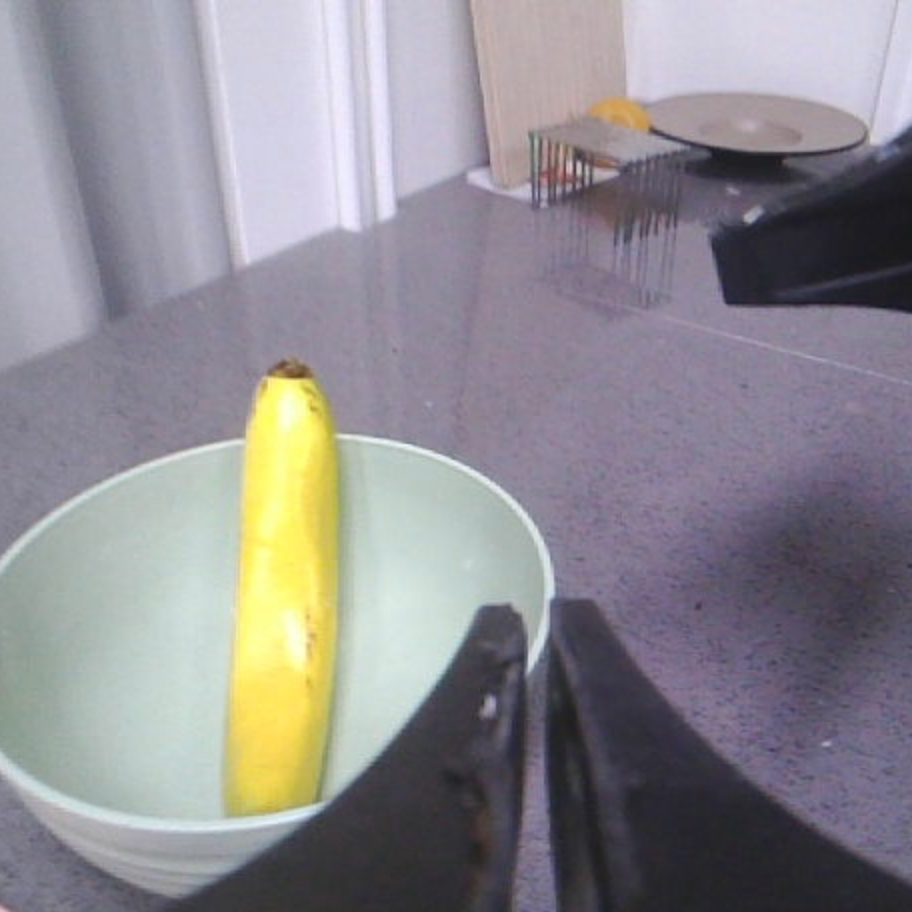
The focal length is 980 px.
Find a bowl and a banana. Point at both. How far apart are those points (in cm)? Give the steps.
Bowl: pixel (91, 651), depth ~ 37.1 cm
Banana: pixel (287, 589), depth ~ 37.5 cm
Difference across the image ~ 7.5 cm
Depth difference = 37.5 - 37.1 = 0.4 cm
Total distance = sqrt(difference across the image**2 + depth difference**2) = sqrt(7.5**2 + 0.4**2) = 7.5 cm
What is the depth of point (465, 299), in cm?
76.0
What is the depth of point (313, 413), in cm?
40.2
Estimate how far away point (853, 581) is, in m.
0.502
